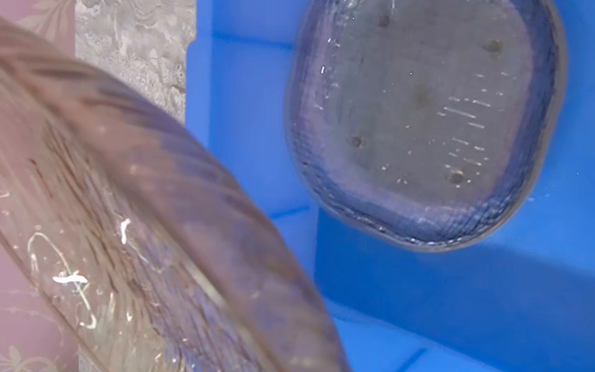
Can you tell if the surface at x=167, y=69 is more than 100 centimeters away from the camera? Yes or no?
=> no
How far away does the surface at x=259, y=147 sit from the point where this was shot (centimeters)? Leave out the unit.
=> 28.2
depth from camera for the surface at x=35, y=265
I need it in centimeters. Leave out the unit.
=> 17.9
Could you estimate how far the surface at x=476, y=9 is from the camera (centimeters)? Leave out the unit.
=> 22.8
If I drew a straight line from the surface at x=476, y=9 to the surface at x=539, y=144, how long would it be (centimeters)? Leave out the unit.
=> 7.0
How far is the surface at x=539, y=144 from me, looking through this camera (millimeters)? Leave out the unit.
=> 209
